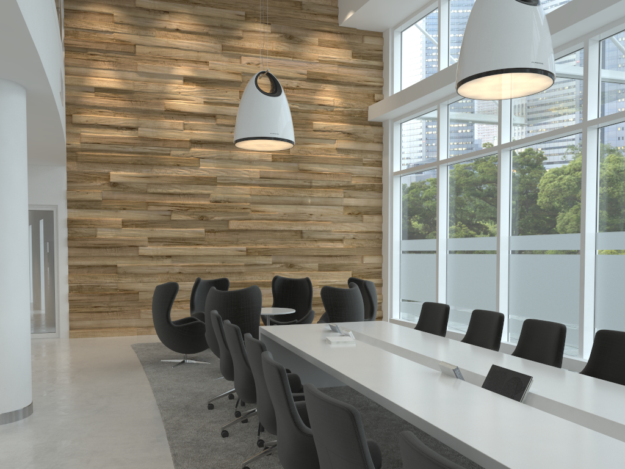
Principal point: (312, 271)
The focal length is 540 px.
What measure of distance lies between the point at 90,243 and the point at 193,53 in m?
4.05

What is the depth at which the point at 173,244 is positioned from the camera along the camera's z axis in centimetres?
1027

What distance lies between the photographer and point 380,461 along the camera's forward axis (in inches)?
105

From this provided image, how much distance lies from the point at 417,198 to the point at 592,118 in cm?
414

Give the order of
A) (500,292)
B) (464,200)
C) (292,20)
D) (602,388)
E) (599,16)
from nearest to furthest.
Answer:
1. (602,388)
2. (599,16)
3. (500,292)
4. (464,200)
5. (292,20)

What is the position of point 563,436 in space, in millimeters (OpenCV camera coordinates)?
(1105, 725, 2381)

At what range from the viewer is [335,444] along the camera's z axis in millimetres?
2141

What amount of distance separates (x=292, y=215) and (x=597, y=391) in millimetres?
8243

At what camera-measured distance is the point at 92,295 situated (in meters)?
9.86

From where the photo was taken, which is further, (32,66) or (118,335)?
(118,335)

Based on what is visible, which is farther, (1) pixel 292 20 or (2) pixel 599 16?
(1) pixel 292 20

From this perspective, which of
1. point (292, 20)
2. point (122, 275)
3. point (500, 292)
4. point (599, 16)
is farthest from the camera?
point (292, 20)

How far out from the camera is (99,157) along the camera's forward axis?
9.81m

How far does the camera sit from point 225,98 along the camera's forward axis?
34.2 feet

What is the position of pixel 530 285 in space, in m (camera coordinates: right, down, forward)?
(3.22, 0.20, 7.98)

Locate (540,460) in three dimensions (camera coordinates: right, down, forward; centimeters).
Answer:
(89, 73, 212)

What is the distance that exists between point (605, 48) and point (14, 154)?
6.83 metres

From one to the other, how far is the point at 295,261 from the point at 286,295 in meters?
1.72

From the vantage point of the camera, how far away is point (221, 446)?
4.29 metres

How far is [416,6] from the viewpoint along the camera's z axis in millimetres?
10140

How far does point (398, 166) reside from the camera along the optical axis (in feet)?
36.8

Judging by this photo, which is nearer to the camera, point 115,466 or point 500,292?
point 115,466

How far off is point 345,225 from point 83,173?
16.8ft
